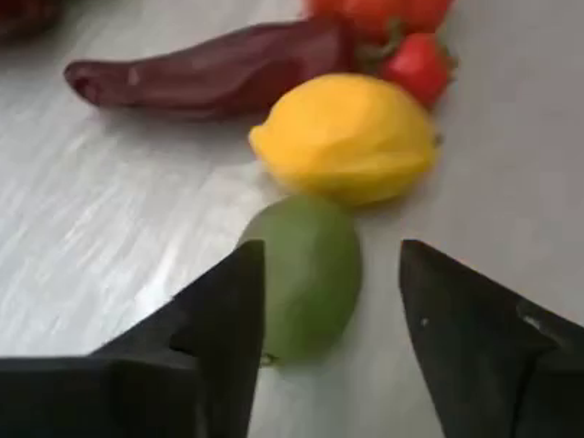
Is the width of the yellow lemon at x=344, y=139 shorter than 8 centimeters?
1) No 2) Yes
2)
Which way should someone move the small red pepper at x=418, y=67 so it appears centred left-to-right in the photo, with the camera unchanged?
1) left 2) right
1)
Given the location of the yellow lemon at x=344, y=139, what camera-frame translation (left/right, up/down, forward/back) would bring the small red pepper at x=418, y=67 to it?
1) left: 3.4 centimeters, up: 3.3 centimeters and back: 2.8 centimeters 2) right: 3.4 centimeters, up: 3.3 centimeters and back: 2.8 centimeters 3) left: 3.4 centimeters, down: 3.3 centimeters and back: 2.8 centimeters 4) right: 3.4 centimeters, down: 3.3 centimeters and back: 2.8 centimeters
3)
